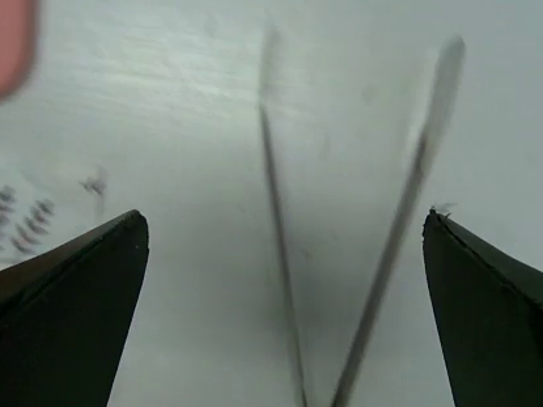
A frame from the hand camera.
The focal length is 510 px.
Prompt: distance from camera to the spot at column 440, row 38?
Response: 31.7 centimetres

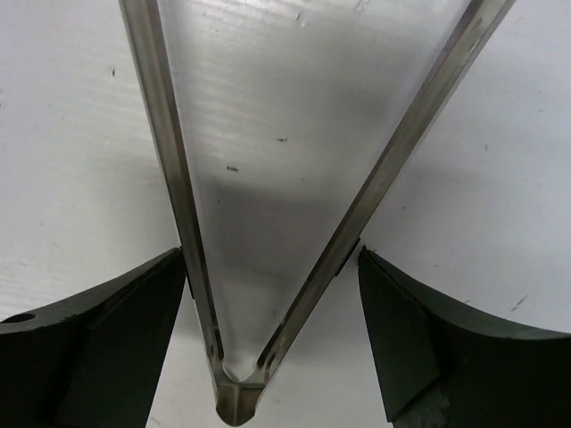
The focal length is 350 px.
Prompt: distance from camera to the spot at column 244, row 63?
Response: 11.4 centimetres

